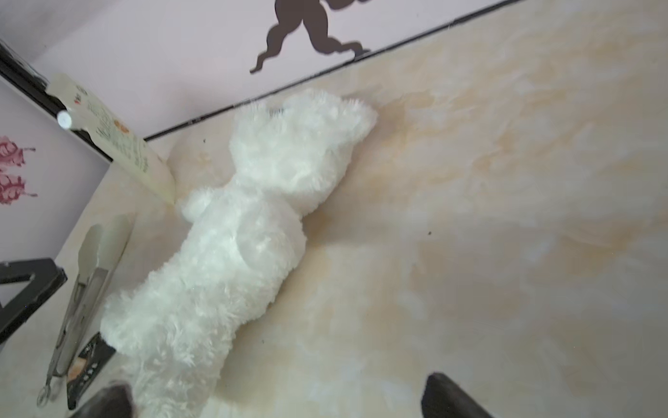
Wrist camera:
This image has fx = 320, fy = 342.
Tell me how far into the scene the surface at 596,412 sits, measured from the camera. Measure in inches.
7.6 in

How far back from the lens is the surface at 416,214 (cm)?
29.4 cm

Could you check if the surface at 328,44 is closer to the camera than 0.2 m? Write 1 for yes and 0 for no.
0

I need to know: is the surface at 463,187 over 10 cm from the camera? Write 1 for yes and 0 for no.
1

